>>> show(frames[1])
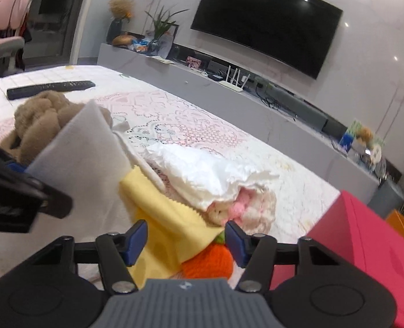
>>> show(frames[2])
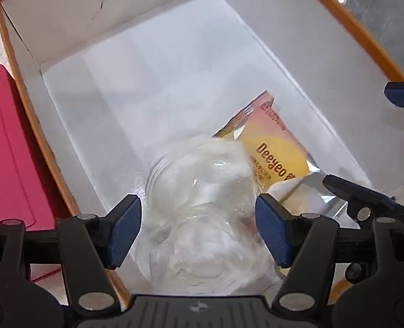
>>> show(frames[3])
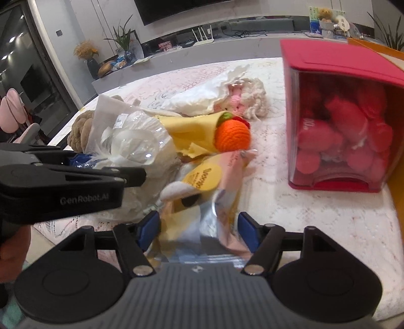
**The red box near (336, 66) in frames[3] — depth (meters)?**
The depth is 0.082 m.

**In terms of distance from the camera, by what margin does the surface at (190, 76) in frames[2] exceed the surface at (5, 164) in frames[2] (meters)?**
That's about 0.140 m.

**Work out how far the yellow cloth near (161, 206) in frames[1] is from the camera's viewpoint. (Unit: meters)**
Approximately 0.162 m.

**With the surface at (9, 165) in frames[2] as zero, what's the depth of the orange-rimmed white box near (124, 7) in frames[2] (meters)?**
The orange-rimmed white box near (124, 7) in frames[2] is 0.138 m farther back.

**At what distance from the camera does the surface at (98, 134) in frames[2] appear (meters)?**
That's 0.270 m.

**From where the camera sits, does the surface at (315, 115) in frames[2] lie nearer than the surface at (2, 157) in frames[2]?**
no

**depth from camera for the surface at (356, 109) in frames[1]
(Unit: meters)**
Approximately 1.354 m.

